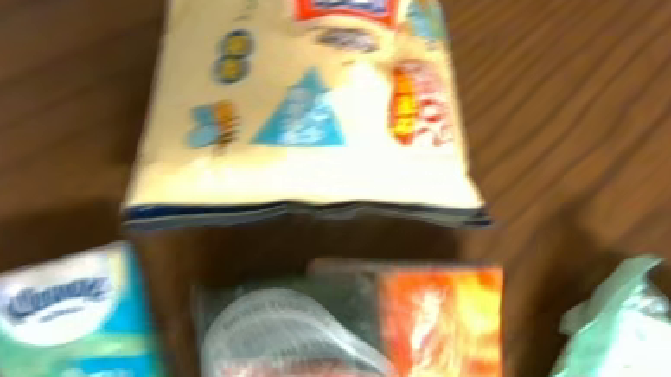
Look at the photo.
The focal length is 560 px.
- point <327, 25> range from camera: 7.6 inches.
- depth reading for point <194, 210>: 7.6 inches.
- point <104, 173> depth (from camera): 8.6 inches.
